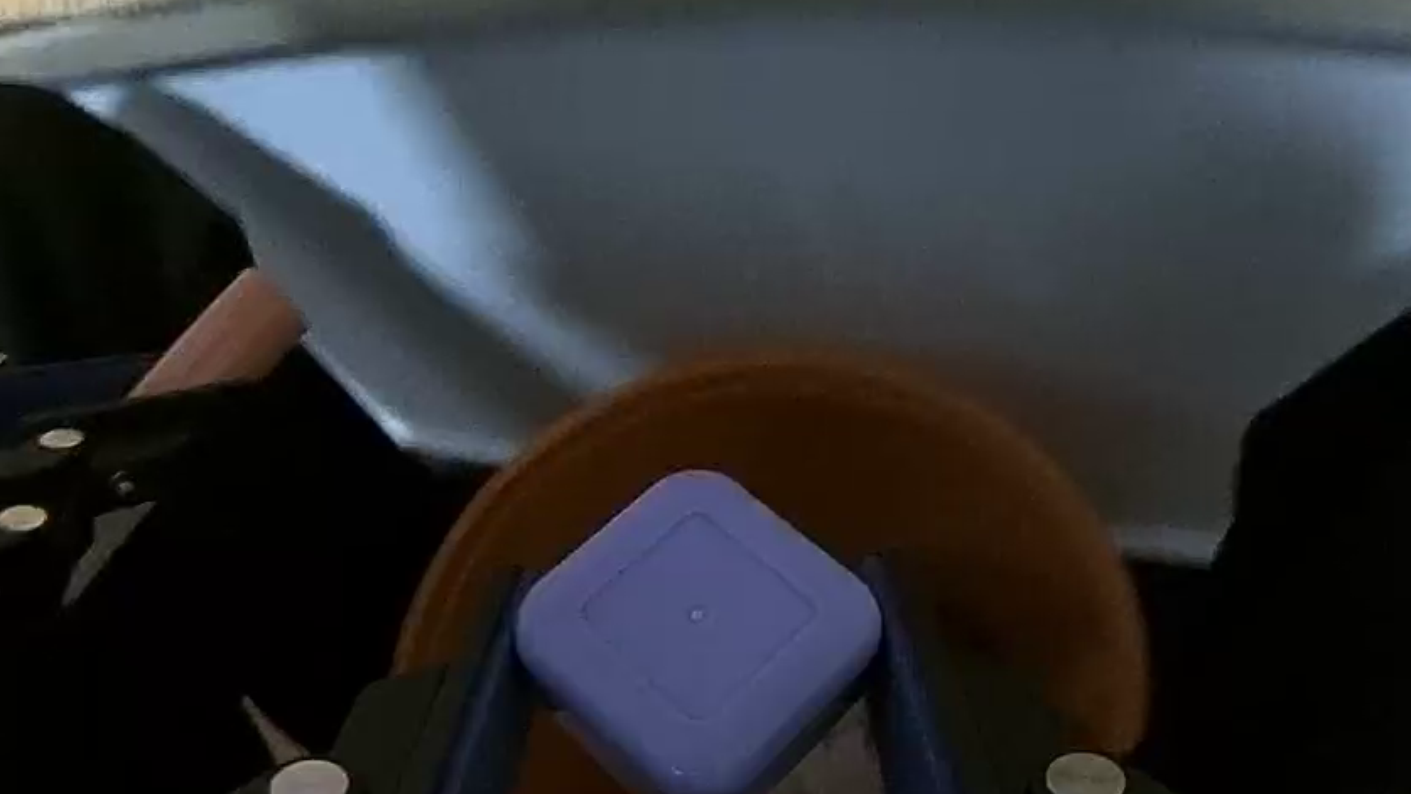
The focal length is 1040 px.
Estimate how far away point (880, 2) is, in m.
0.198
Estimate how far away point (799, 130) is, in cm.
27.2
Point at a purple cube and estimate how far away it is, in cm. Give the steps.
Position in the image: (696, 641)
Endpoints: (594, 534), (807, 748)
Apparent size = sqrt((807 - 594)**2 + (748 - 534)**2) = 302 px
Real size ~ 3.1 cm
Depth = focal length * real size / apparent size = 1040 * 3.1 / 302 = 10.7 cm
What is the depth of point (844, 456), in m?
0.378
